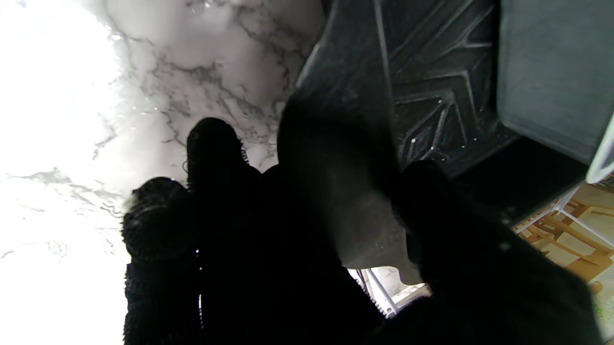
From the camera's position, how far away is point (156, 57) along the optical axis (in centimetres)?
9.8

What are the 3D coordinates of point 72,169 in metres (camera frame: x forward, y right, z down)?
(0.110, -0.096, -0.003)

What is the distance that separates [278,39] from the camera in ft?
0.369

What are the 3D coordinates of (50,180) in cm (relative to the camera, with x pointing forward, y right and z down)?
(10.9, -10.5, 0.2)

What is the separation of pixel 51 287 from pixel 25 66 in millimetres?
124

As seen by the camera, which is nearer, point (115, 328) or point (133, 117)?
point (133, 117)

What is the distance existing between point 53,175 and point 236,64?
9.0 cm

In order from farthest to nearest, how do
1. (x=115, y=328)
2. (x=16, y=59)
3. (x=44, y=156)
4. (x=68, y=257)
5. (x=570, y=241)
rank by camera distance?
(x=570, y=241) → (x=115, y=328) → (x=68, y=257) → (x=44, y=156) → (x=16, y=59)

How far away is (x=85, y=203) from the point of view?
0.122 meters

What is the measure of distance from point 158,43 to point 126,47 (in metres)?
0.011

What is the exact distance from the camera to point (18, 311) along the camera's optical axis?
143 mm

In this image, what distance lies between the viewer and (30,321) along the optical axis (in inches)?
5.94

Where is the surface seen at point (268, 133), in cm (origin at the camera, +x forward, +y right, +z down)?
(14.0, -1.7, -2.3)

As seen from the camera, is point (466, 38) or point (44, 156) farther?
point (466, 38)

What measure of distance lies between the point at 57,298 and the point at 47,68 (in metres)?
0.135

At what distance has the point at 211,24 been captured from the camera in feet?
0.324

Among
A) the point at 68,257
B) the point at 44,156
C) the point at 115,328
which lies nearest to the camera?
the point at 44,156

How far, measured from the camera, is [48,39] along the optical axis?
0.083 meters

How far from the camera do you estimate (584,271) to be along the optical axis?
2.115 feet

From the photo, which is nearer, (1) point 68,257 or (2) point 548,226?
(1) point 68,257

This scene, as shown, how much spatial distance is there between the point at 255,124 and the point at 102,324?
0.178 metres

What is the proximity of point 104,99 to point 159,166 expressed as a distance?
0.121 feet

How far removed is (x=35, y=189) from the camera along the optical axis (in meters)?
0.109
